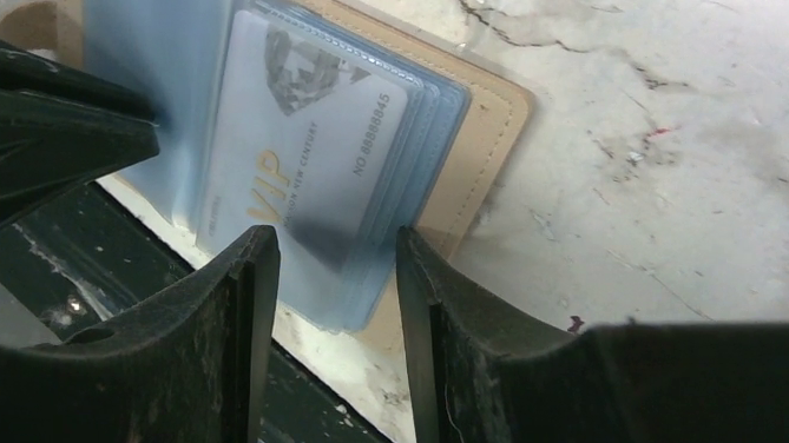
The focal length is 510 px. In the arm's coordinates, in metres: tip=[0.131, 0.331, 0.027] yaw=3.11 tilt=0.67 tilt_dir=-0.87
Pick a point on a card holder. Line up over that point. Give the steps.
Card holder: at (337, 133)
Going straight down, the gripper lands at: (348, 225)
Error right in the image ≈ -0.002 m
Error up in the image ≈ 0.029 m
Image right, in the arm's axes = (cos(yaw), sin(yaw)) = (cos(3.11), sin(3.11)) = (-1.000, 0.032)
Image up, in the arm's axes = (-sin(yaw), cos(yaw)) = (-0.032, -1.000)
Move = error right × image right + error up × image up = -0.002 × (-1.000, 0.032) + 0.029 × (-0.032, -1.000) = (0.001, -0.029) m
New position = tip + move = (0.131, 0.331) + (0.001, -0.029) = (0.132, 0.302) m
Length of the move = √(0.001² + (-0.029)²) = 0.029 m
Lined up before the move (within 0.02 m)? 0.029 ≥ 0.02, so no
